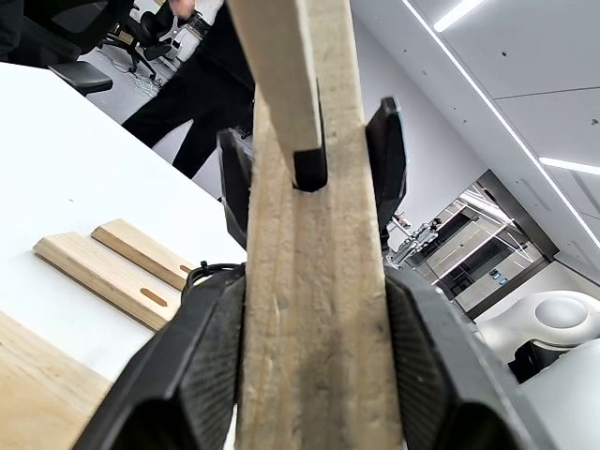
How far away does the surface at [262, 279] sit from the point where this was shot (inches)? Just the number.
3.2
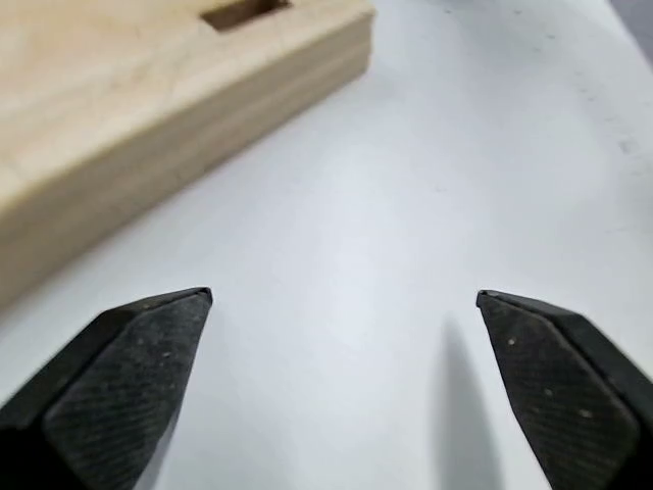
How far away does the surface at [272, 109] sit from the point where this was shot (inches)? Just the number.
5.1
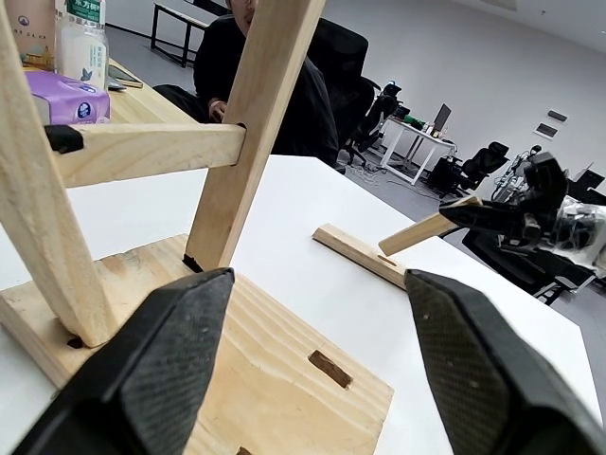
How far away does the surface at [231, 231] sit from the point where this was shot (inches)? Just the number.
8.8
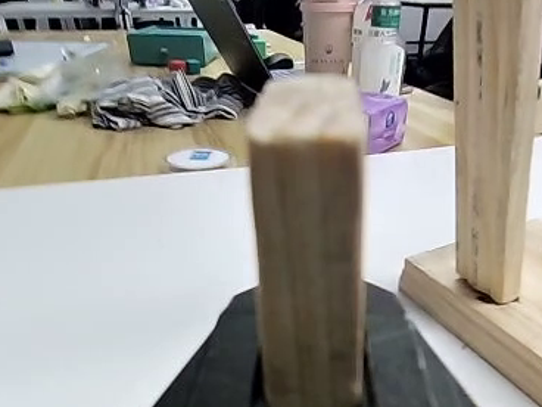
How far away does the surface at [279, 385] sit from the point where this was shot (inches)? Just the number.
2.4
